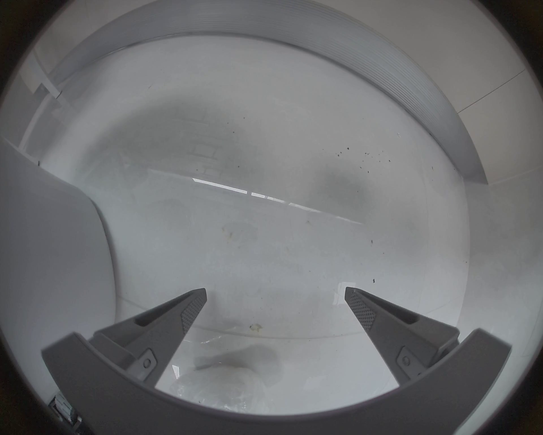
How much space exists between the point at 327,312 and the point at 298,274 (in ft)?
0.182

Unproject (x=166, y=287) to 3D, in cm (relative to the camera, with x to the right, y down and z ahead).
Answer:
(-9.3, 6.0, 10.3)

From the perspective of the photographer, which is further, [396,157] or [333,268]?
[396,157]

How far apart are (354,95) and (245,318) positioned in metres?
0.352

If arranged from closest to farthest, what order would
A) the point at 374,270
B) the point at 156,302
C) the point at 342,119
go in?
the point at 156,302, the point at 374,270, the point at 342,119

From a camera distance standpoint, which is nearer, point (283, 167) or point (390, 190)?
point (283, 167)

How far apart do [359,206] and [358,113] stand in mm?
154

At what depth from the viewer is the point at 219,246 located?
0.118m

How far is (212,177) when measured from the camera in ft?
0.407

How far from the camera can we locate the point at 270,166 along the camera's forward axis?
136 mm

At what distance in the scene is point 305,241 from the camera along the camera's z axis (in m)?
0.133

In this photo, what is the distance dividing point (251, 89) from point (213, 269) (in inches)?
8.14

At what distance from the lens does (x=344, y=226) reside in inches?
5.68

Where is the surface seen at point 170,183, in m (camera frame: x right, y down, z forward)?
(-0.093, -0.031, 0.115)

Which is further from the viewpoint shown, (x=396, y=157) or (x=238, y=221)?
(x=396, y=157)

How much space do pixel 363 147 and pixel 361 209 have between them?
0.089 metres

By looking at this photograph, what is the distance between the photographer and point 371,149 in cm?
16.9

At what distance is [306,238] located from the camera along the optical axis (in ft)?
0.440

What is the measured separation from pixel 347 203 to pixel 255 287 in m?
0.126

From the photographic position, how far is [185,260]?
0.111 metres

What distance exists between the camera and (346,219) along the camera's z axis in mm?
146

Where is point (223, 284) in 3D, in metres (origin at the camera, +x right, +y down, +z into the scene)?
(-0.041, 0.057, 0.115)

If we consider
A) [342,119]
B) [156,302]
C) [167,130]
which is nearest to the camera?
[156,302]
